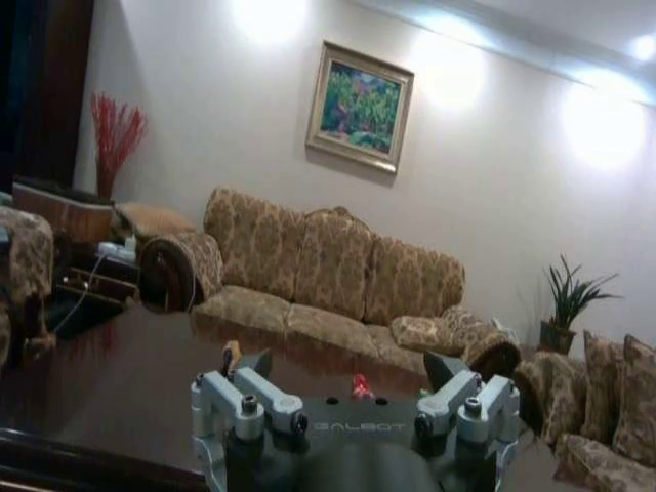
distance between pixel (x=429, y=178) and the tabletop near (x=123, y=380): 2.55 metres
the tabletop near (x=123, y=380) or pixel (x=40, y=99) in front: The tabletop near (x=123, y=380)
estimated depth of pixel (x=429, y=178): 2.90 metres
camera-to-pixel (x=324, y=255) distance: 2.55 metres
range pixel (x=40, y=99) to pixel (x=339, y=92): 2.17 metres
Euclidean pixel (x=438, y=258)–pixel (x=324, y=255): 0.90 metres
